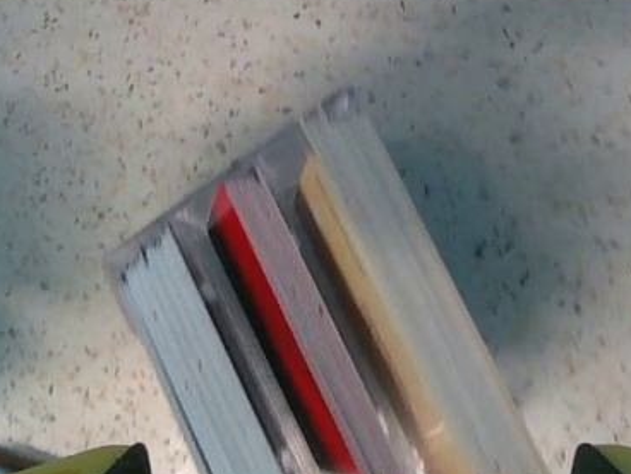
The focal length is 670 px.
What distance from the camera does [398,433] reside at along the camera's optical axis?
161 millimetres

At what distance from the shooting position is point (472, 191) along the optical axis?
8.27 inches

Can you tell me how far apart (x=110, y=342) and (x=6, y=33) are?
13.2cm

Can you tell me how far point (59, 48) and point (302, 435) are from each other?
182mm

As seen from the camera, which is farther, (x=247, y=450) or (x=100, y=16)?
(x=100, y=16)

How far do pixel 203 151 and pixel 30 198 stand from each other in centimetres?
8.2

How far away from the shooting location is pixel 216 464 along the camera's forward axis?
0.183 meters

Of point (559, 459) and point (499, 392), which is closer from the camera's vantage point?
point (499, 392)

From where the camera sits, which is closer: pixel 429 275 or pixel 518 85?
pixel 429 275

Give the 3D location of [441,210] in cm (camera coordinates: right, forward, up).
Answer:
(4.1, 21.4, 0.9)

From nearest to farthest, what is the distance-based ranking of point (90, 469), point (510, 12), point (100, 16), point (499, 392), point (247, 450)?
point (90, 469), point (499, 392), point (247, 450), point (510, 12), point (100, 16)

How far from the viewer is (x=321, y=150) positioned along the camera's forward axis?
0.145 m

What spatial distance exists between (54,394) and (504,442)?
203 mm

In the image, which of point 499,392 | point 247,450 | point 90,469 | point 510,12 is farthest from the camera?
point 510,12

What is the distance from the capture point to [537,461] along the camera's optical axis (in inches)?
5.41

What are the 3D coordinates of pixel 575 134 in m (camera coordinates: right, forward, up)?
(0.078, 0.197, 0.031)

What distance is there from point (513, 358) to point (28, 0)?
230 mm

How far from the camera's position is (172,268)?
0.186 meters

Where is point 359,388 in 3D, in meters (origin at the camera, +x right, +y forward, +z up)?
(0.011, 0.162, -0.037)

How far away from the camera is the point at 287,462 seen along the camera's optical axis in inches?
7.08

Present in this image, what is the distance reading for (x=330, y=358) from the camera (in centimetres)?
16.5

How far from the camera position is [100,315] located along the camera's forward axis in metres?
0.267

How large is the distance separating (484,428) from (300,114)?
12.9 centimetres
